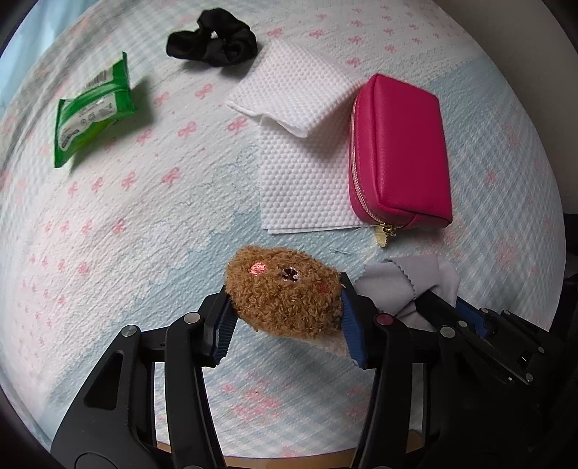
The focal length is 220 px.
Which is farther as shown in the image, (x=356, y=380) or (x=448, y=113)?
(x=448, y=113)

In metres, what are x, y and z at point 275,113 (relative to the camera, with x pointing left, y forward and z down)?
(0.009, 0.126, -0.067)

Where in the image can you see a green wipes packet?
(90, 112)

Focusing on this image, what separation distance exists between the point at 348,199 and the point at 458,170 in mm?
118

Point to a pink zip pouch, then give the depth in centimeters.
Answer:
(397, 152), 10.8 centimeters

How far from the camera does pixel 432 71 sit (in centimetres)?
16.3

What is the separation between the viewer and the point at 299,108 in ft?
0.400

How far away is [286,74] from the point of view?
0.131 metres

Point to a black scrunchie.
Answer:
[213, 38]

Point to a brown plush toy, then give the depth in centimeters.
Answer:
(285, 289), 9.2 centimeters

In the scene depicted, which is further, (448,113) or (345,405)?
(448,113)

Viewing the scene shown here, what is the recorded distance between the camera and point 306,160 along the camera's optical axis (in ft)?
0.469

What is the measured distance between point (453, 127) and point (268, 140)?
17.8cm

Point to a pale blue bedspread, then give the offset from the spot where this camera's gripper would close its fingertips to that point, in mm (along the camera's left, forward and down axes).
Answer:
(108, 224), offset (140, 1, -32)

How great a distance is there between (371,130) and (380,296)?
0.324 ft

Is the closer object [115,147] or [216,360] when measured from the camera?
[216,360]

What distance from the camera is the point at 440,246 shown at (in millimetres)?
146

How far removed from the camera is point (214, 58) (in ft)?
0.422

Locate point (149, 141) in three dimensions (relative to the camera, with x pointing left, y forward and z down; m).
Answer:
(0.108, 0.140, -0.062)

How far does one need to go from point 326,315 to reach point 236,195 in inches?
3.61

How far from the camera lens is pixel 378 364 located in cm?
5.8

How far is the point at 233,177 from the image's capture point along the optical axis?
0.142 meters

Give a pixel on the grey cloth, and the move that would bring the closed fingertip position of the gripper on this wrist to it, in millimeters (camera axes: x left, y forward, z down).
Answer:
(408, 285), offset (-75, -9, 6)
